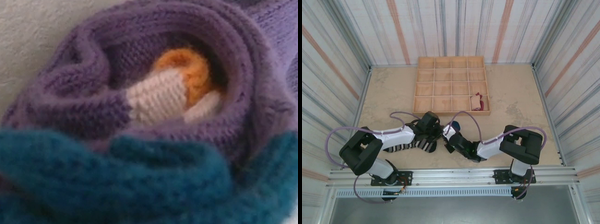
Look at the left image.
(1) Compute the norm of the vector from point 281,43 to the purple sock at pixel 224,40.
A) 39 mm
B) 26 mm
C) 58 mm
Solution: B) 26 mm
(2) Please estimate how far point 11,212 lies from point 225,90.
A) 72 mm
B) 209 mm
C) 122 mm
D) 42 mm
Solution: D) 42 mm
(3) Tell me how far it is between point 89,67 and point 21,64.
Solution: 16 mm
(4) What's the length of the vector from point 46,159 to point 86,60?
Solution: 26 mm
(5) The purple sock at pixel 224,40 vs point 281,43: is the first one farther from the camera?
A) Yes
B) No
Solution: B) No
(6) How far does point 86,60 lie from the point of view of this shot?
A) 265 mm
B) 82 mm
C) 148 mm
D) 474 mm
Solution: B) 82 mm
(7) What distance separates point 21,64 from the camera?
A) 775 mm
B) 87 mm
C) 374 mm
D) 181 mm
Solution: B) 87 mm
